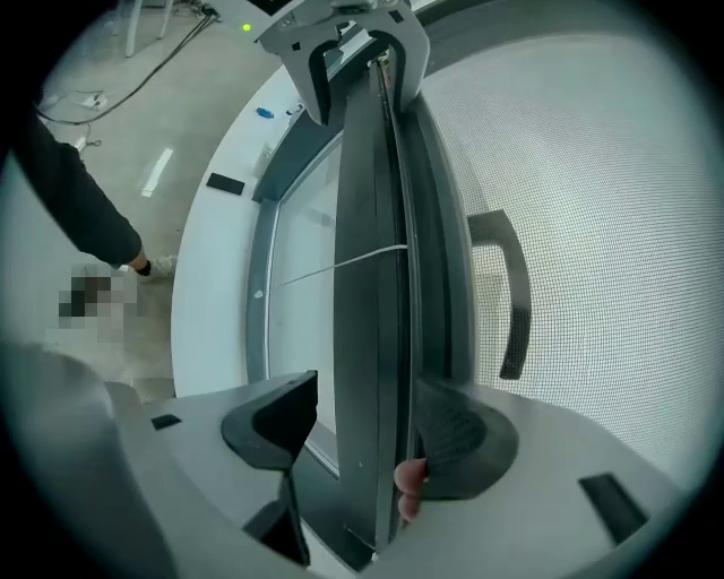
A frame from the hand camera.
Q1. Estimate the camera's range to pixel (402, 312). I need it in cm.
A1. Estimated at 11.1cm.

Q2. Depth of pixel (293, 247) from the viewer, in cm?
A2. Approximately 53.3cm.

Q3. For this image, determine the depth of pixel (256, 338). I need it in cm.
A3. Estimated at 59.3cm.

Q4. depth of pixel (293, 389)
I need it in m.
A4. Around 0.067m.

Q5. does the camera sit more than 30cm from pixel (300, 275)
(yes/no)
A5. Yes

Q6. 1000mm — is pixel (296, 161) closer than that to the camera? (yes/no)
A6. Yes

